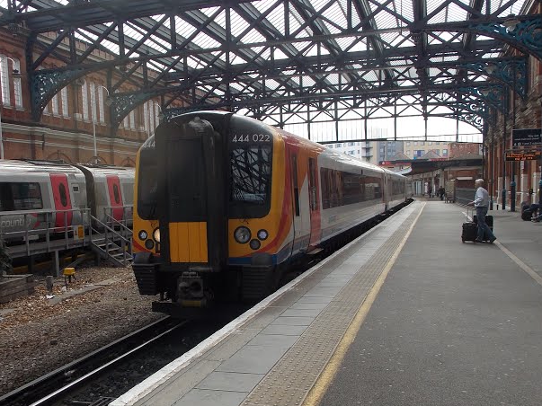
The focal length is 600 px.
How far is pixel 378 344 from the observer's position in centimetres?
572

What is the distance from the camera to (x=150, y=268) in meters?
8.15

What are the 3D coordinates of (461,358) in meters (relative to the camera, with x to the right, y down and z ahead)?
(1.67, 1.38, 5.30)

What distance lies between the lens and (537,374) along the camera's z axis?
16.0ft

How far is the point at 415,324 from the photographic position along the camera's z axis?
657 cm

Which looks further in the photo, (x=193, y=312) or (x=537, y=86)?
(x=537, y=86)

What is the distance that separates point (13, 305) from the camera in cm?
1043

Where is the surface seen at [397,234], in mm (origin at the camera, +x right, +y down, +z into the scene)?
(3783, 990, 18329)

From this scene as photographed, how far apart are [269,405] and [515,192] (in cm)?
3543

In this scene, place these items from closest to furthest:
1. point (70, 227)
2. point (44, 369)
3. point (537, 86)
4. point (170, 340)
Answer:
point (44, 369), point (170, 340), point (70, 227), point (537, 86)

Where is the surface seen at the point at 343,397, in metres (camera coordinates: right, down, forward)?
(0.52, 1.40, 4.26)

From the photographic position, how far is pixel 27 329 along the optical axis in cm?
855

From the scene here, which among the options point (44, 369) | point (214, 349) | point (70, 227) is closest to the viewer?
point (214, 349)

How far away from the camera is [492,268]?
35.8 ft

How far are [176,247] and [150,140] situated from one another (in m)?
1.60

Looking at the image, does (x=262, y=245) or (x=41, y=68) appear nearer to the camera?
(x=262, y=245)

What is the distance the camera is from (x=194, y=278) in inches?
307

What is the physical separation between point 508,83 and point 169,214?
27.8m

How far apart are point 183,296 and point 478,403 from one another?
4456mm

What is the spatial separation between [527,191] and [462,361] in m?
30.9

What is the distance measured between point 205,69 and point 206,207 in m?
23.8

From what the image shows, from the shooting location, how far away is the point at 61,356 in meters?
7.21

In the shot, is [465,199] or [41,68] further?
[465,199]
